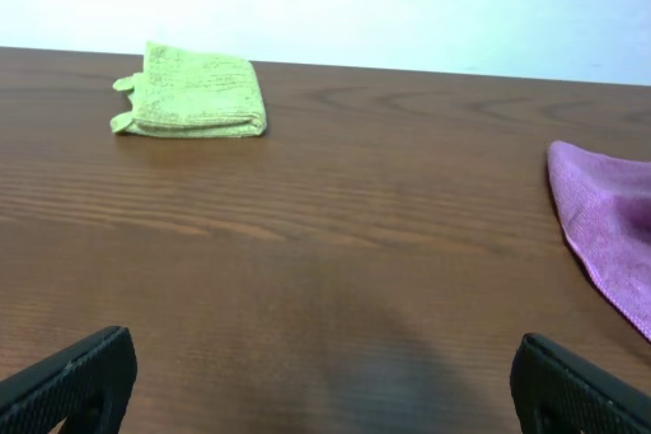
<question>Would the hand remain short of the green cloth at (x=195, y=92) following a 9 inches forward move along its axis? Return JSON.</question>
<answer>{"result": true}</answer>
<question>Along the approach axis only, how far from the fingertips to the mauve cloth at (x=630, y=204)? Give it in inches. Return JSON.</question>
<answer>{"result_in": 9.7}</answer>
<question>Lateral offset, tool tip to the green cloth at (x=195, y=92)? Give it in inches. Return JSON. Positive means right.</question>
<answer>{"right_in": -5.3}</answer>
